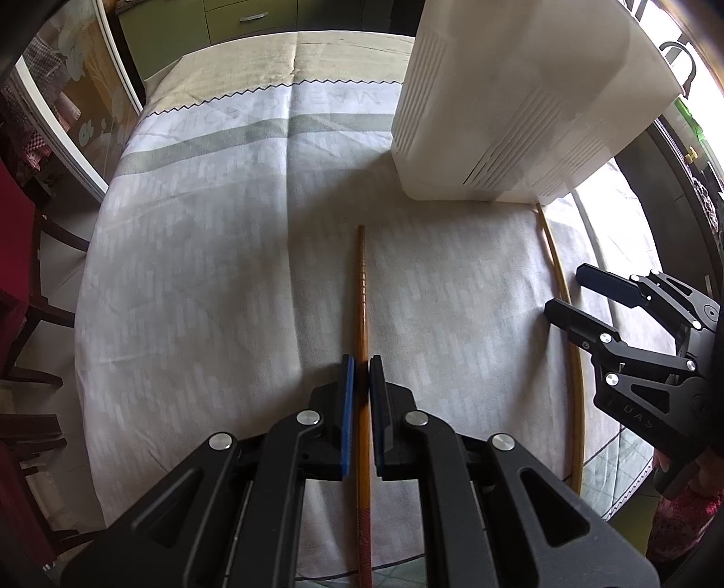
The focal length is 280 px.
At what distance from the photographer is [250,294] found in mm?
132

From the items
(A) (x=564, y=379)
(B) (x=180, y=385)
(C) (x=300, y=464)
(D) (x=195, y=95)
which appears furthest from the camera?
(D) (x=195, y=95)

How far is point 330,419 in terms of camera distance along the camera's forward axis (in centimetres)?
8.2

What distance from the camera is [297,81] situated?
182 millimetres

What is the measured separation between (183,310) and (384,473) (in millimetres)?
122

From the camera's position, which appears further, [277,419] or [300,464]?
[277,419]

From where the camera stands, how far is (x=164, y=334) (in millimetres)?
119

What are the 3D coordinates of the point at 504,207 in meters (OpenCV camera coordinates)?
(0.100, -0.061, 0.167)

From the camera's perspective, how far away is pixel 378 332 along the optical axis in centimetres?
13.5

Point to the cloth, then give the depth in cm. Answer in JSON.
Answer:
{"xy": [203, 271], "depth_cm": 13.1}

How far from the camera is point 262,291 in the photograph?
13.3 centimetres

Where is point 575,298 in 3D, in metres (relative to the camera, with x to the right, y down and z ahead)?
(0.157, 0.002, 0.158)

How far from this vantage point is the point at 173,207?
0.138 meters

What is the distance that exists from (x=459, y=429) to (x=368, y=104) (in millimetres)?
230

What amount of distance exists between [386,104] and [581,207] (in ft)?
0.642

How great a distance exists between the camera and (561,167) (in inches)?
4.77

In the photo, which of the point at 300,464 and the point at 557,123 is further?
the point at 557,123

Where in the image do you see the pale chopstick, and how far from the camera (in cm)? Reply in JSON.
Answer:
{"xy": [575, 370], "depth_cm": 14.3}

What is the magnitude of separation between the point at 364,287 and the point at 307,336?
0.037 meters
